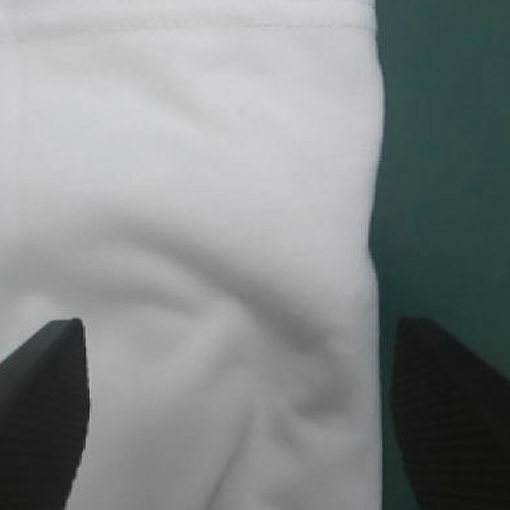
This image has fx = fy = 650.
Prompt: lateral/vertical alignment correction for the T-shirt at <139, 200>
I need it in centimeters.
Response: Left by 2.7 cm, then up by 0.6 cm.

Prompt: What advance is still needed to bring the fingertips level with the T-shirt at <139, 200> (centimeters)?
Response: 7.0 cm.

